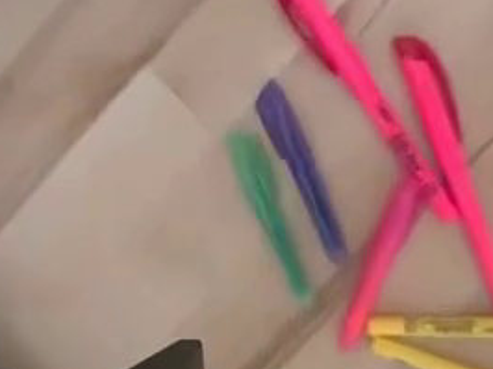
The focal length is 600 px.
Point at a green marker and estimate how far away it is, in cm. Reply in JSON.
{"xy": [251, 160], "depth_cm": 27.9}
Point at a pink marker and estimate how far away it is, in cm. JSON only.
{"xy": [423, 71], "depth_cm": 26.2}
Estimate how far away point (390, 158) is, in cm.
27.8
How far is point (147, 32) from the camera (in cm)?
26.9
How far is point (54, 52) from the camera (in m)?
0.271
